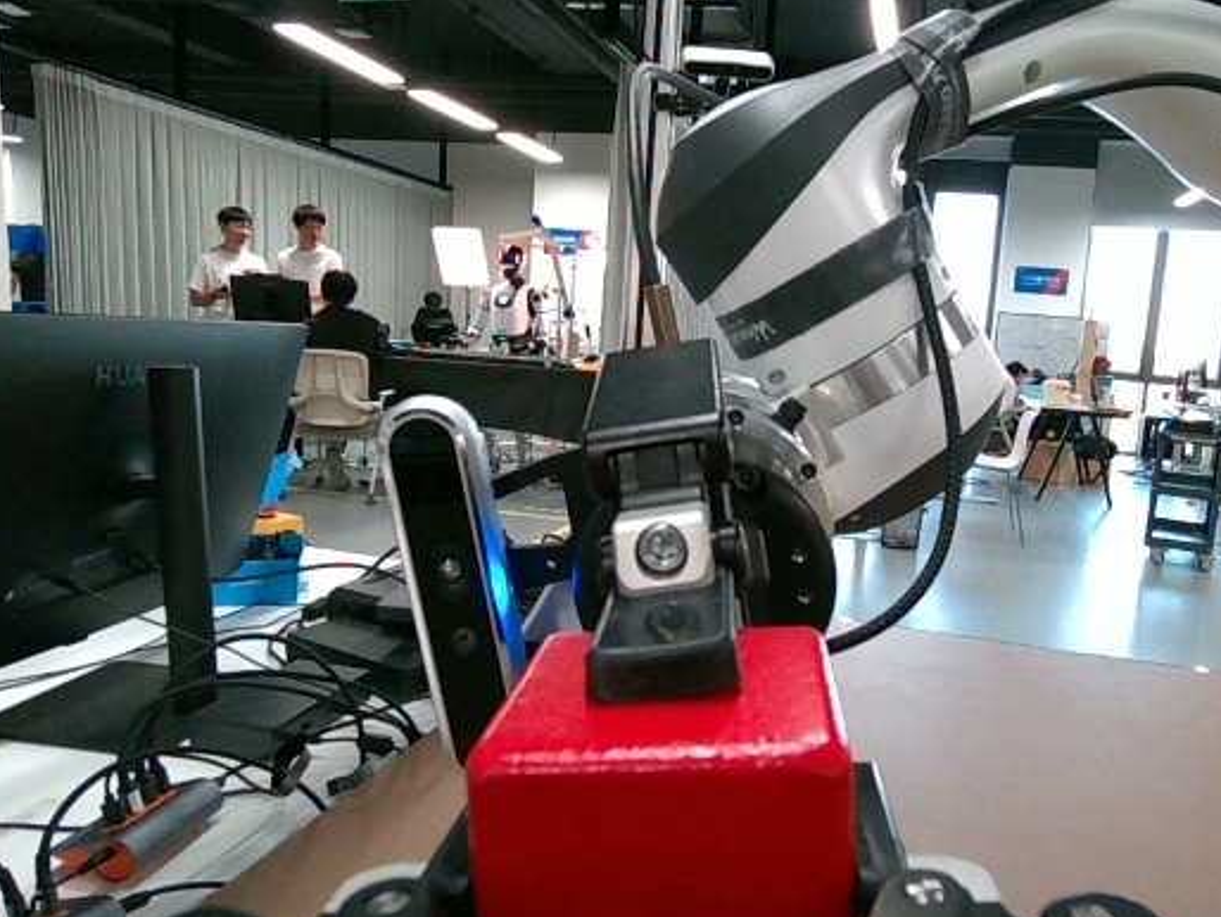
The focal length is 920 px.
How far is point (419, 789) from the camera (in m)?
0.78
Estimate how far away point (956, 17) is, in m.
0.39
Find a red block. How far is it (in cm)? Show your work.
Location: (663, 846)
Opposite edges: (472, 836), (852, 822)
Size in the image = √((852 - 472)² + (836 - 822)²) = 380 px
True size ≈ 4.7 cm
Distance = focal length · true size / size in the image = 920 · 4.7 / 380 = 11.4 cm
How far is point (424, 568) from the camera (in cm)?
27.1
